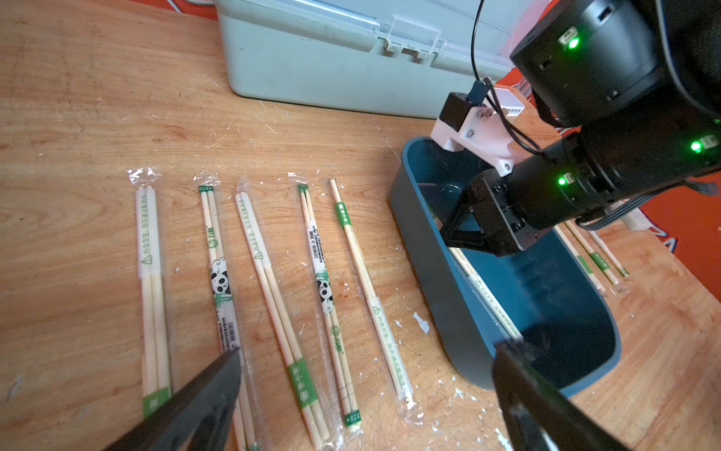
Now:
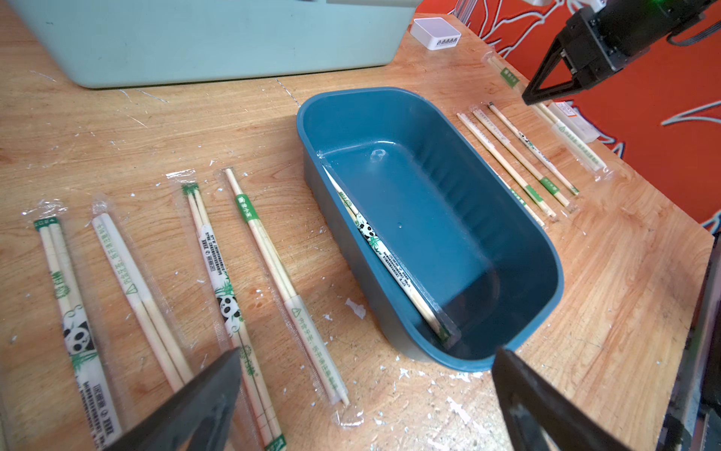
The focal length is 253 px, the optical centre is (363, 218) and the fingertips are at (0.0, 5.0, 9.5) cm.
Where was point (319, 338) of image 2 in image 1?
[392, 338]
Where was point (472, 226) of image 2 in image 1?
[527, 278]
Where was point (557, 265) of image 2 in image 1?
[615, 333]
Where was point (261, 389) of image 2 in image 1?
[345, 367]
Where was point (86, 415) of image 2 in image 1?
[221, 343]
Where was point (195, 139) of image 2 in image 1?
[307, 150]
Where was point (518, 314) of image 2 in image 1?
[565, 372]
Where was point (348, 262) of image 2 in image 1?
[418, 280]
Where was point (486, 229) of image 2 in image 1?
[542, 284]
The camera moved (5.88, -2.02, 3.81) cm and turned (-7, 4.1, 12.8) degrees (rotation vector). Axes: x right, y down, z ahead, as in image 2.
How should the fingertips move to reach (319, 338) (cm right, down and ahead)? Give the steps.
Same point in image 1: (392, 338)
Lens distortion: small
With the camera's turn undone = (392, 338) rotated by (7, -4.1, -12.8) degrees = (394, 295)
Disparity in x = 394 - 319 = 75 px
Pixels from centre = 394 - 363 = 31 px
Depth = (focal length * move right - pixels from centre * move ahead) / disparity = (253 * 5.88 - 31 * 3.81) / 75 = (1487.64 - 118.11) / 75 = 1369.53 / 75 = 18.3 cm
Right of the camera: about -3.2 cm
Down from the camera: about 8.1 cm
Offset = (right, down, depth) - fingertips = (-3.2, 8.1, 18.3) - (0.0, 5.0, 9.5) = (-3.2, 3.1, 8.8) cm
Between the fingers? no
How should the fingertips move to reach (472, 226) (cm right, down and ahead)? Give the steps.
Same point in image 1: (527, 278)
Lens distortion: small
With the camera's turn undone = (527, 278) rotated by (7, -4.1, -12.8) degrees = (506, 211)
Disparity in x = 506 - 472 = 34 px
Pixels from centre = 506 - 363 = 143 px
Depth = (focal length * move right - pixels from centre * move ahead) / disparity = (253 * 5.88 - 143 * 3.81) / 34 = (1487.64 - 544.83) / 34 = 942.81 / 34 = 27.7 cm
Right of the camera = (x - centre x) * depth / focal length = (472 - 363) * 27.7 / 253 = 11.9 cm
Down from the camera = (y - centre y) * depth / focal length = (226 - 218) * 27.7 / 253 = 0.9 cm
Offset = (right, down, depth) - fingertips = (11.9, 0.9, 27.7) - (0.0, 5.0, 9.5) = (11.9, -4.1, 18.2) cm
Between the fingers? no
